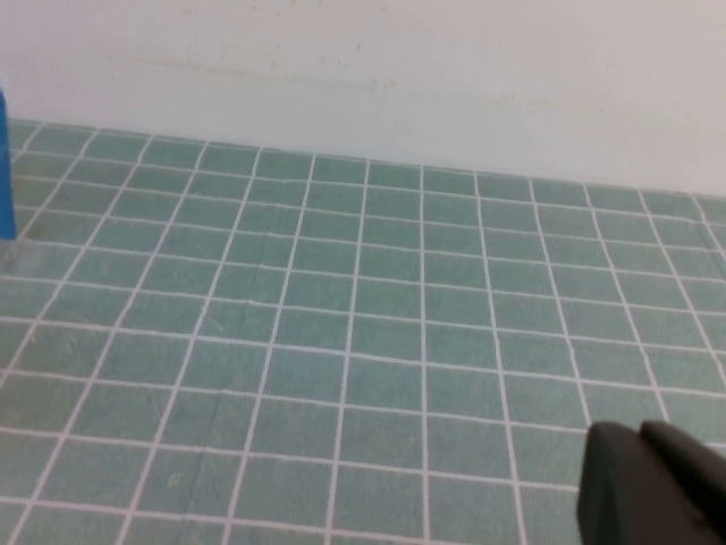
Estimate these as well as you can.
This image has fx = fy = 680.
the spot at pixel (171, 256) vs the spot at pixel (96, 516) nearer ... the spot at pixel (96, 516)
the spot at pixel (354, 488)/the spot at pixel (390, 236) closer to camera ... the spot at pixel (354, 488)
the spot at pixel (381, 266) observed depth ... 48 cm
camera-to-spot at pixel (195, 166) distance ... 55 cm
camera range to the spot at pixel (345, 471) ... 35 cm
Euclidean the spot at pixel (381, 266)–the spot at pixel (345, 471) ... 17 cm
